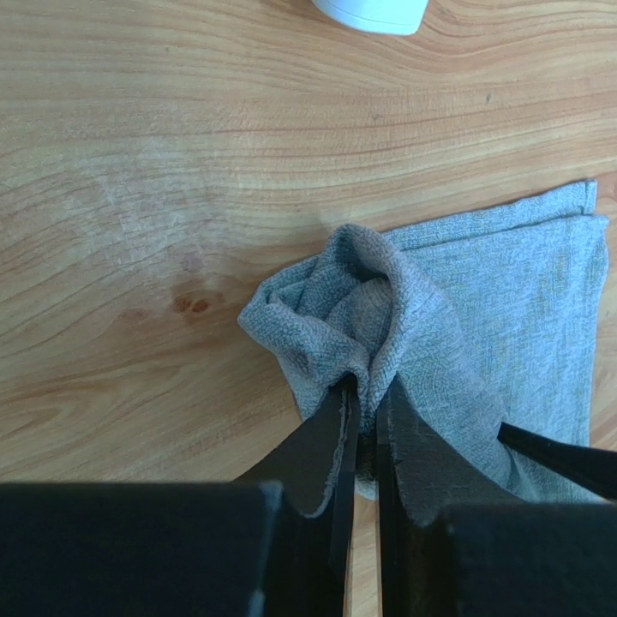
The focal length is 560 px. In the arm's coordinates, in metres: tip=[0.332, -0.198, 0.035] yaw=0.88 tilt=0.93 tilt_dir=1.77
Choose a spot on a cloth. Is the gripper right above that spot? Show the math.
Cloth: at (476, 285)
Going straight down, the gripper lands at: (310, 361)
Gap right in the image: about 0.073 m
Gap up in the image: about 0.018 m
Image right, in the arm's axes = (cos(yaw), sin(yaw)) = (cos(0.88), sin(0.88)) = (0.637, 0.771)
Image up, in the arm's axes = (-sin(yaw), cos(yaw)) = (-0.771, 0.637)
Move = gap right * image right + gap up * image up = 0.073 * (0.637, 0.771) + 0.018 * (-0.771, 0.637) = (0.033, 0.068) m
Target = tip + move = (0.332, -0.198) + (0.033, 0.068) = (0.365, -0.130) m
Distance to move = sqrt(0.033^2 + 0.068^2) = 0.076 m
Lined up (within 0.02 m)? 0.076 >= 0.02, so no
